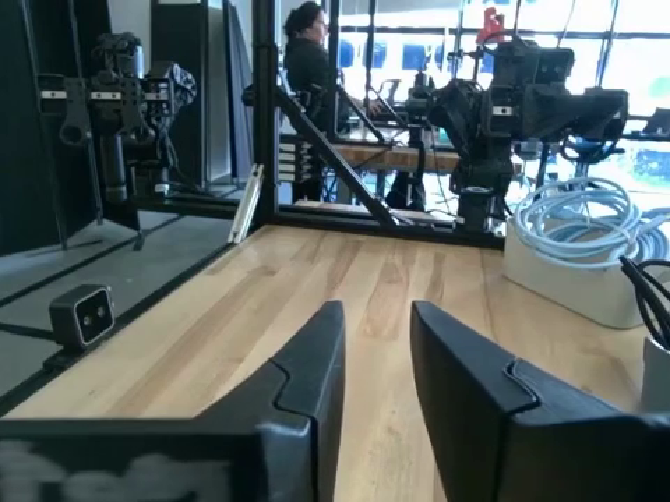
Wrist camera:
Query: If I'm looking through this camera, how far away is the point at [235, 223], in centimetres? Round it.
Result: 75 centimetres, roughly.
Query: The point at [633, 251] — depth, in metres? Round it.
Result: The point at [633, 251] sits about 0.50 metres away.
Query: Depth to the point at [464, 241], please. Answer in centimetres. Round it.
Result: Estimated at 74 centimetres.
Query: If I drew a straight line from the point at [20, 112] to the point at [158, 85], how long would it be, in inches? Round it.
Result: ~87 inches
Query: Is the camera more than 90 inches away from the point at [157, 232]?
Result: yes
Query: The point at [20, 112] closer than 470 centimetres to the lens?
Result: yes
